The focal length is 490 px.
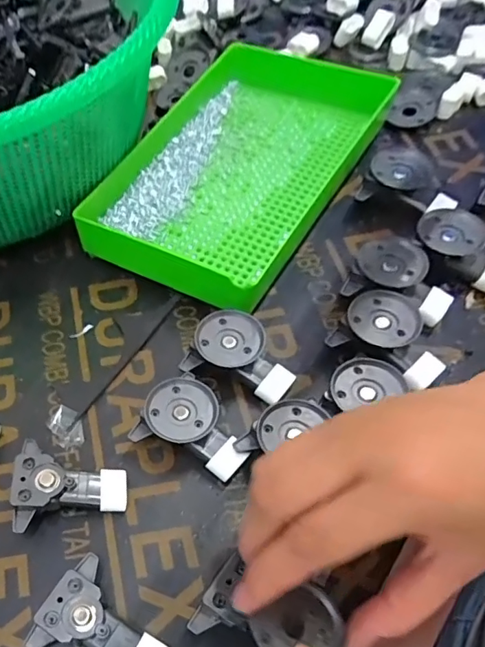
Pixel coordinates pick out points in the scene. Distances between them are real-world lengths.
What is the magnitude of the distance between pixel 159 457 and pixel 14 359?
0.132 meters

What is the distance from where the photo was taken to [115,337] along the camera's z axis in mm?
353

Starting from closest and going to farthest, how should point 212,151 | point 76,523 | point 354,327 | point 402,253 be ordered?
point 76,523, point 354,327, point 402,253, point 212,151

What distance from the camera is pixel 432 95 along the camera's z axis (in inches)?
21.76

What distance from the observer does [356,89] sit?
0.512 meters

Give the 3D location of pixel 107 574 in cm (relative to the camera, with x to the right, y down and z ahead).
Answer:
(-7.4, 14.0, 24.0)

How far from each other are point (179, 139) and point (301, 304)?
0.617 ft

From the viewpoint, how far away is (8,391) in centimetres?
31.3

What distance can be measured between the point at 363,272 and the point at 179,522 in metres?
0.204

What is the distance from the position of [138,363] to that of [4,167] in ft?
0.485

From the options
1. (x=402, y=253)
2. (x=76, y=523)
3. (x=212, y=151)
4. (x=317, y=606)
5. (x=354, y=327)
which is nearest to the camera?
(x=317, y=606)

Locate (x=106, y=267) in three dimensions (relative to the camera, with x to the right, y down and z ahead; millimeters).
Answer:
(-108, -38, 392)

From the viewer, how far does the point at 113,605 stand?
9.02 inches

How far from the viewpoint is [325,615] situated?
20.3cm

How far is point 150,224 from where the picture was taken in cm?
40.9

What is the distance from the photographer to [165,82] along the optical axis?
554mm

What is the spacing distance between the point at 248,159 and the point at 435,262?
0.176 m

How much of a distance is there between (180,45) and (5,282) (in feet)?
1.043

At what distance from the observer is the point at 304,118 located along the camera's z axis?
1.671 feet

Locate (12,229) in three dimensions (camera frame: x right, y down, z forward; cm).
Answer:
(-17.1, -6.5, 36.3)

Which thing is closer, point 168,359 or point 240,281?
point 168,359

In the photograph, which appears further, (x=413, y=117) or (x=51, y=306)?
(x=413, y=117)

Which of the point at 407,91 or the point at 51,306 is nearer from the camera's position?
the point at 51,306
